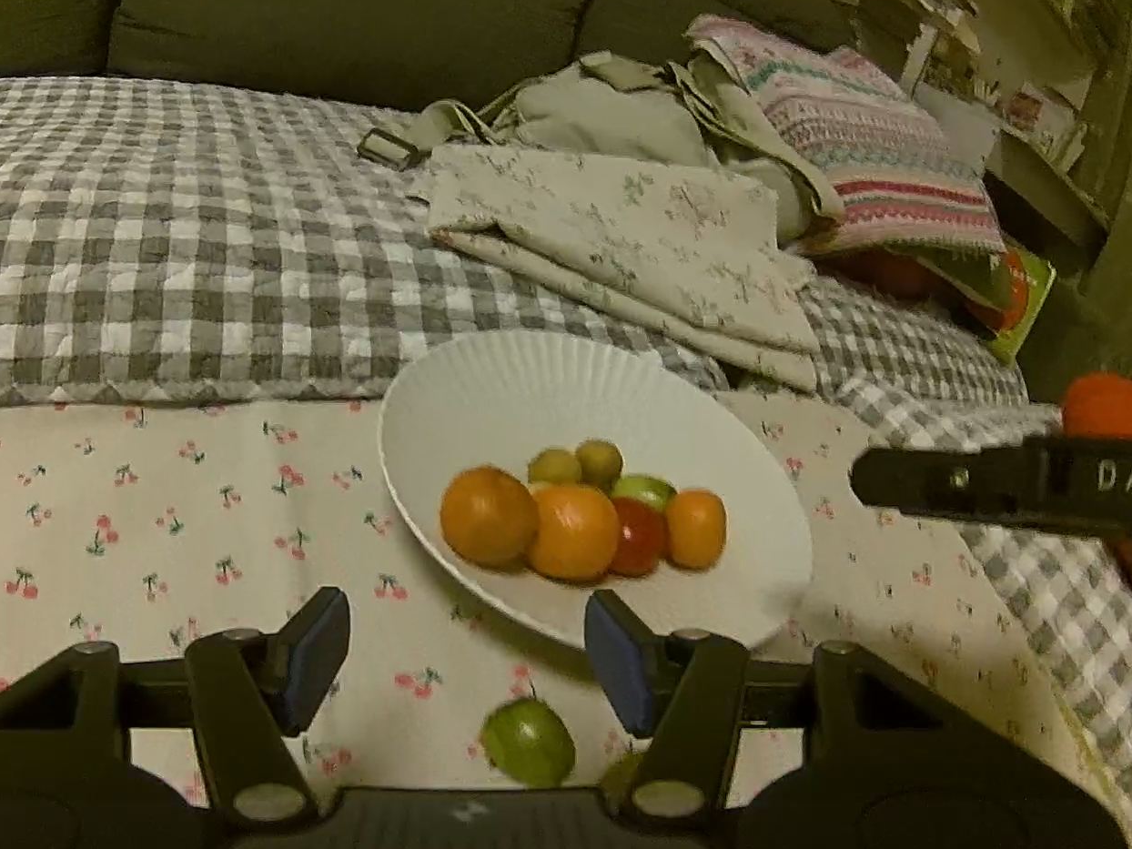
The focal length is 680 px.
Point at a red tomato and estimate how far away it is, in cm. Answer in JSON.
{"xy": [646, 536], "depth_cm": 28.9}
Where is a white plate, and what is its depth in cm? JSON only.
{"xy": [489, 396], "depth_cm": 35.2}
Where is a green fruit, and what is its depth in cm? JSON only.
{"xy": [524, 737], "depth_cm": 21.3}
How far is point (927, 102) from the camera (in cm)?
112.7
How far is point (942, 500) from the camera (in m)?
0.16
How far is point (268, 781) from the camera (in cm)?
6.4
